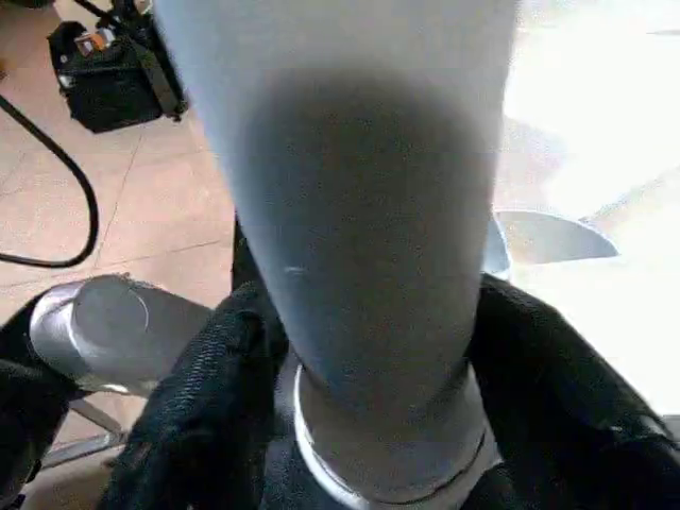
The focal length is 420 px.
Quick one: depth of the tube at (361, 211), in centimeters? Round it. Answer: 5cm
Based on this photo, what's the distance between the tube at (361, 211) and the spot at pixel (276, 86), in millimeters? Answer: 18mm
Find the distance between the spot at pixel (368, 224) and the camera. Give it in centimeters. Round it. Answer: 6cm
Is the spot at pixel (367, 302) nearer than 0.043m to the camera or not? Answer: nope
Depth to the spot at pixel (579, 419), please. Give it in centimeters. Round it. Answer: 6cm
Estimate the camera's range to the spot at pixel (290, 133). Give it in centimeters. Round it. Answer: 5cm
